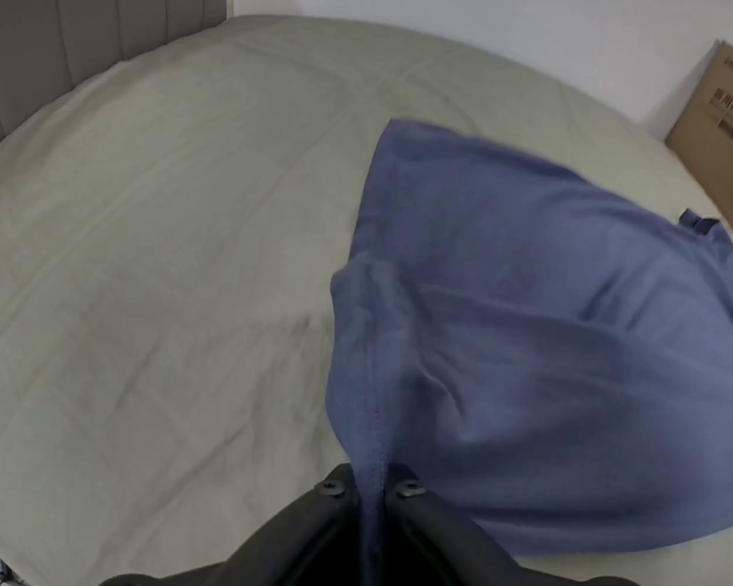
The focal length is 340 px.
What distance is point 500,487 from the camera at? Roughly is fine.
14 cm
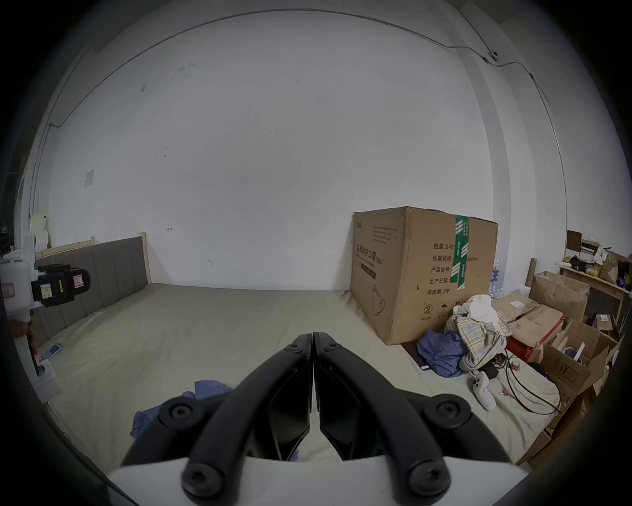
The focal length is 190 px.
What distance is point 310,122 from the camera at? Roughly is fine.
102 cm
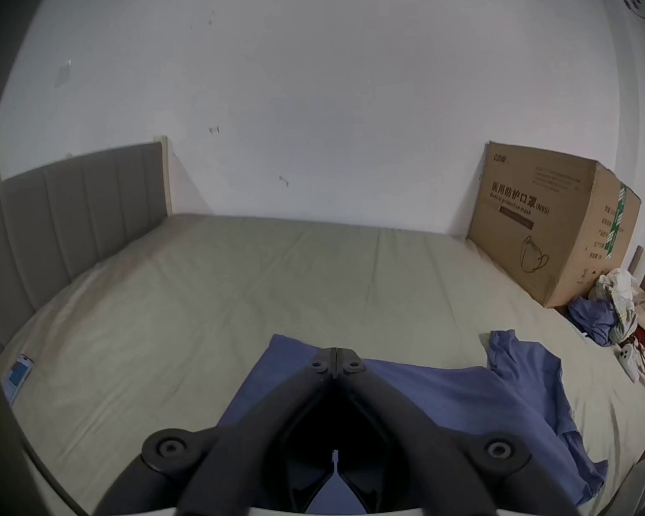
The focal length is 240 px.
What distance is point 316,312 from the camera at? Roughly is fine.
51 cm
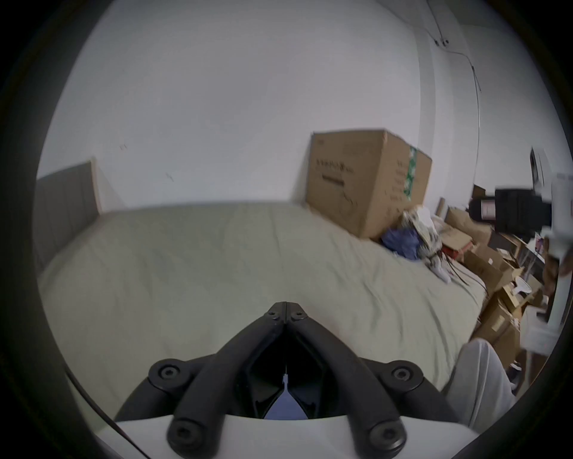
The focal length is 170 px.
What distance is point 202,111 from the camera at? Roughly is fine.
75 cm
